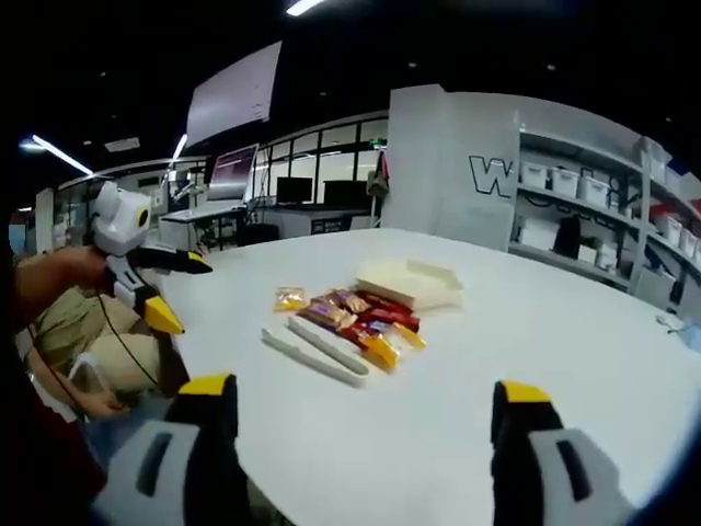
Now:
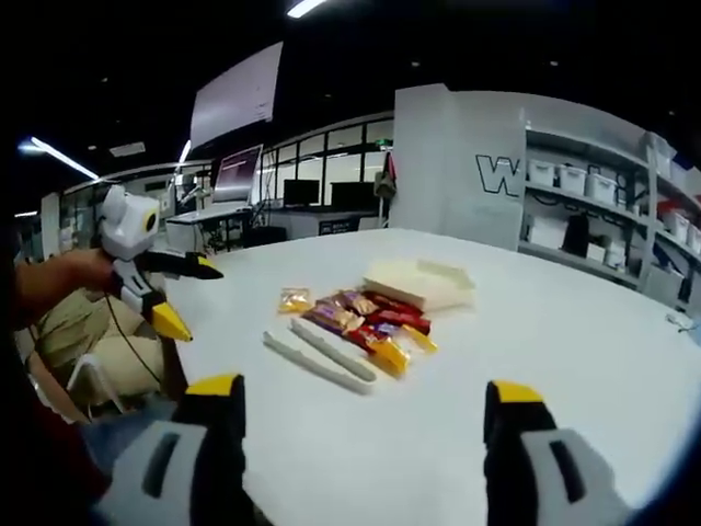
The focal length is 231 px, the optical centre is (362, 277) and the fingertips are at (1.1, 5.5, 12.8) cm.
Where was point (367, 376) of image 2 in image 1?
[360, 370]
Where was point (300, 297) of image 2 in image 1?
[296, 296]
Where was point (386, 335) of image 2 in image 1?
[377, 332]
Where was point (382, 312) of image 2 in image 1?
[374, 311]
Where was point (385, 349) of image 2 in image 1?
[376, 345]
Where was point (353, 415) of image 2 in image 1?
[348, 409]
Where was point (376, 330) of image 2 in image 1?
[368, 327]
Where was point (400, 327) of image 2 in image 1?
[391, 324]
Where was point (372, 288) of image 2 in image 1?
[365, 288]
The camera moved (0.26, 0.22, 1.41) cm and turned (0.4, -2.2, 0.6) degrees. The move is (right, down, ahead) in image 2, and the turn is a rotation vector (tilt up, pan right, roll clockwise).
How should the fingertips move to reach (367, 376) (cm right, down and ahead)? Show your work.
Match in image 1: (360, 370)
Lens distortion: small
With the camera's turn undone = (360, 370) rotated by (-0.4, 2.2, -0.6) degrees = (370, 372)
Disparity in y = 372 − 376 = -4 px, too small to triangulate
Depth by eye ≈ 20.4 cm
Right of the camera ≈ 0.5 cm
Down from the camera ≈ 9.3 cm
From the fingertips = (right, down, depth) − fingertips = (0.5, 9.3, 20.4) − (1.1, 5.5, 12.8) = (-0.6, 3.8, 7.6) cm
Is that point where the fingertips would close? no
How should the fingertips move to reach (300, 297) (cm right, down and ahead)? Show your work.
Match in image 1: (296, 296)
Lens distortion: small
With the camera's turn undone = (296, 296) rotated by (-0.4, 2.2, -0.6) degrees = (306, 298)
Disparity in x = 306 − 300 = 6 px, too small to triangulate
Depth by eye ≈ 34.3 cm
Right of the camera ≈ -9.5 cm
Down from the camera ≈ 3.0 cm
From the fingertips = (right, down, depth) − fingertips = (-9.5, 3.0, 34.3) − (1.1, 5.5, 12.8) = (-10.6, -2.5, 21.5) cm
Is that point where the fingertips would close? no
